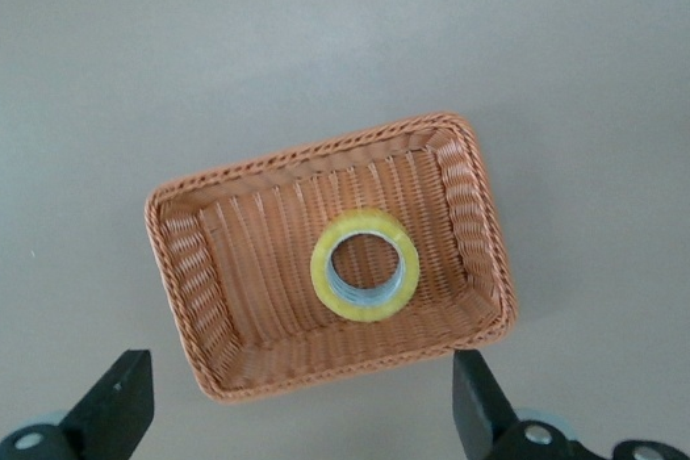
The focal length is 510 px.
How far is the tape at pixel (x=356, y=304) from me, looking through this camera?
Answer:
Maybe 53.3 centimetres.
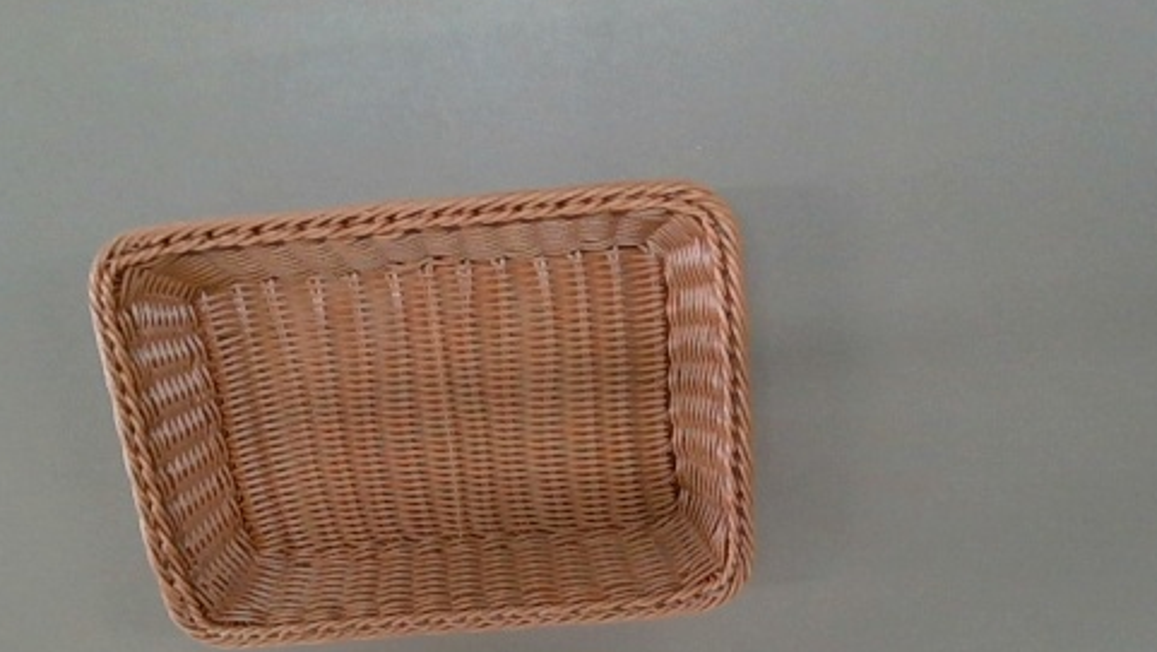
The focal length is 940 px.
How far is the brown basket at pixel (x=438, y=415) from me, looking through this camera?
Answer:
Maybe 56.4 centimetres.
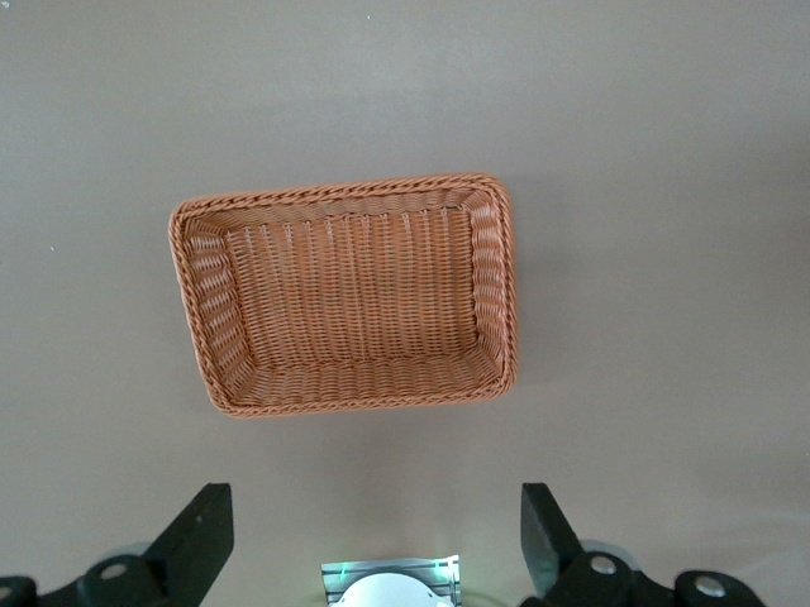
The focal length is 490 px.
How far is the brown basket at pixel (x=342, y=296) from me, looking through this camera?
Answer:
Maybe 56.6 centimetres.
